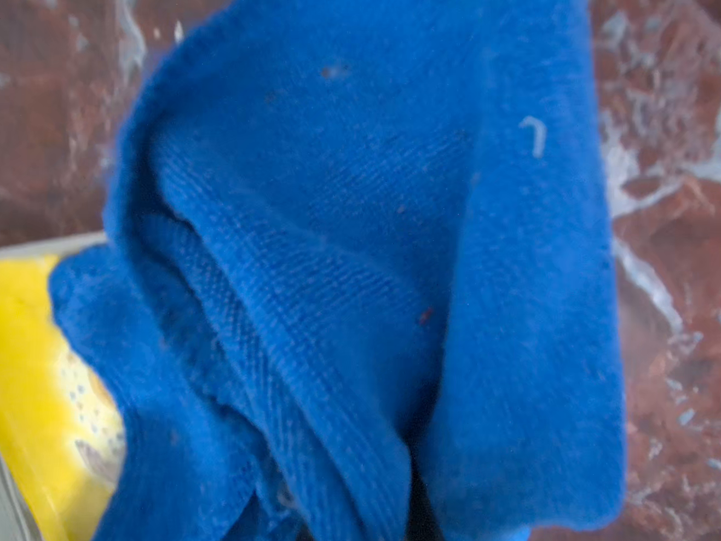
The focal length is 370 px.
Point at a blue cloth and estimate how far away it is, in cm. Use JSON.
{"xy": [339, 99], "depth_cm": 8.0}
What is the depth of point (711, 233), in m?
0.096
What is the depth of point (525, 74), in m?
0.074
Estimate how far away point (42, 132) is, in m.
0.097
